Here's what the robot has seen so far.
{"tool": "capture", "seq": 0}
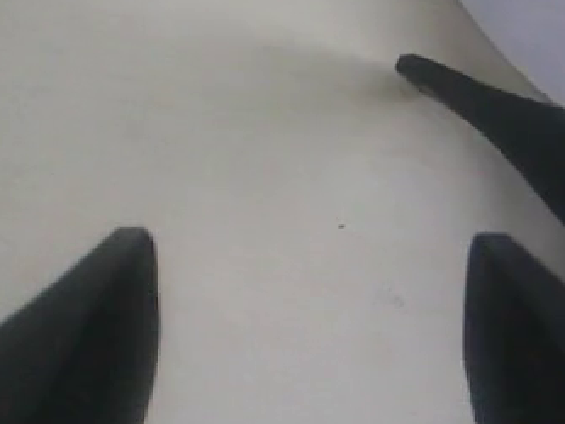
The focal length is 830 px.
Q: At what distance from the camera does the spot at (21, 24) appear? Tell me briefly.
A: The depth is 21.0cm.
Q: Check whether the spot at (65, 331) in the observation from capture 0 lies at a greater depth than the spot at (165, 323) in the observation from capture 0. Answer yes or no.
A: no
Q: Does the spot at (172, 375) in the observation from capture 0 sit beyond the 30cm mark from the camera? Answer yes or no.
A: no
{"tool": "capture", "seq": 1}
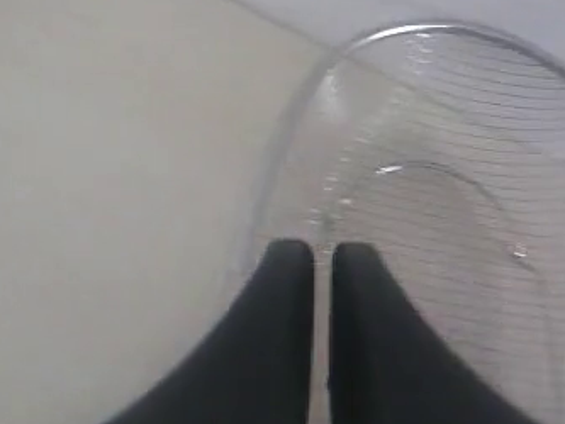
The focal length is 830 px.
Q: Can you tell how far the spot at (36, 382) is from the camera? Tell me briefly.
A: The camera is 34.5cm from the spot at (36, 382).
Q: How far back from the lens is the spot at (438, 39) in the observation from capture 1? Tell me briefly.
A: Roughly 41.0cm from the viewpoint.
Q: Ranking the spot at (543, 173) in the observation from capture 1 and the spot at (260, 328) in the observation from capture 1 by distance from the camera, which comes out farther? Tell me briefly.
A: The spot at (543, 173) in the observation from capture 1, I'd say.
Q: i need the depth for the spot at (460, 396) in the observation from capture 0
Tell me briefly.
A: That's 23.4cm.
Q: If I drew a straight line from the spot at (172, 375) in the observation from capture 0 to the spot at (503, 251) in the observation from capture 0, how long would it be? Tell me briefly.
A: I'd say 12.0cm.
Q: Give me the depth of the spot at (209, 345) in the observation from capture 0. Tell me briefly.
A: About 21.4cm from the camera.
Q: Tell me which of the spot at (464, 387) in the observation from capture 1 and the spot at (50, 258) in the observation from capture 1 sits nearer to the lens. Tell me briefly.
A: Going with the spot at (464, 387) in the observation from capture 1.
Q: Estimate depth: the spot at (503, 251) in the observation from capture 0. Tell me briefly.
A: About 10.9cm.
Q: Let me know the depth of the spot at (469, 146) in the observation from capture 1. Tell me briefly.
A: Its depth is about 45.3cm.
